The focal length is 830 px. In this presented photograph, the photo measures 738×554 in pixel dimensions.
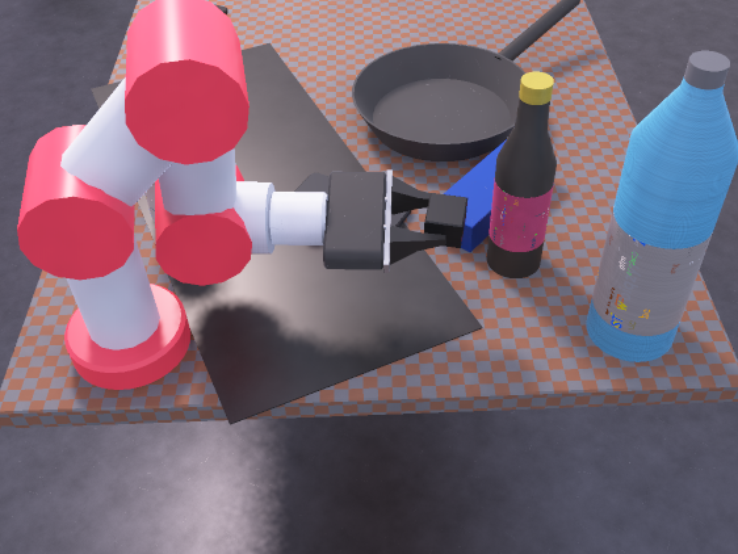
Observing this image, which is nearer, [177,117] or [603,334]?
[177,117]

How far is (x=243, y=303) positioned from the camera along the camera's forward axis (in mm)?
896

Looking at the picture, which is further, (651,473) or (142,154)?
(651,473)

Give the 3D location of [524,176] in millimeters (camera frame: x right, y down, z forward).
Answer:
(152, -98, 815)

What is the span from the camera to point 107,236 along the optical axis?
69.1cm

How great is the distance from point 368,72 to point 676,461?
1.07 metres

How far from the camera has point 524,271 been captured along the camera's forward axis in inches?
35.69

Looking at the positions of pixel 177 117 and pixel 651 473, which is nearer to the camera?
pixel 177 117

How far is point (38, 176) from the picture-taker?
0.69 metres

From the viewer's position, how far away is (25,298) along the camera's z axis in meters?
2.08

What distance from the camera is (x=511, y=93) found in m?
1.14

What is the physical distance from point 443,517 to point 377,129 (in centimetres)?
88.9

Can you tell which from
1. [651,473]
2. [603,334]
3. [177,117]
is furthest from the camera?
[651,473]

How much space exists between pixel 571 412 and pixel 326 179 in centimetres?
99.8

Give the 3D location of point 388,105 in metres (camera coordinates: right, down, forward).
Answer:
(0.026, -0.237, 1.149)

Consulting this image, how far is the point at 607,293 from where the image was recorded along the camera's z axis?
0.79 meters

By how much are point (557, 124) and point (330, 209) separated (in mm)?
442

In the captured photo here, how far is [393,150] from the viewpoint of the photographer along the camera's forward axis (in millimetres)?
1084

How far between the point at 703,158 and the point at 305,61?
72.7 centimetres

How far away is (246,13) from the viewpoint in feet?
4.44

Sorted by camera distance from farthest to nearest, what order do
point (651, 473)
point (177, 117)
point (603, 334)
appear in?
point (651, 473) → point (603, 334) → point (177, 117)

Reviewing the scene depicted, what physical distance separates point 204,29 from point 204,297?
1.144 feet

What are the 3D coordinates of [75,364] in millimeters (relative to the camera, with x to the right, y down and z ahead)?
(-289, 86, 815)
